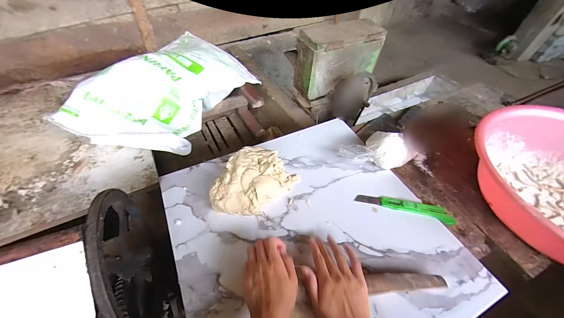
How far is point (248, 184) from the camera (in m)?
0.463
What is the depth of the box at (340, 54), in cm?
100.5
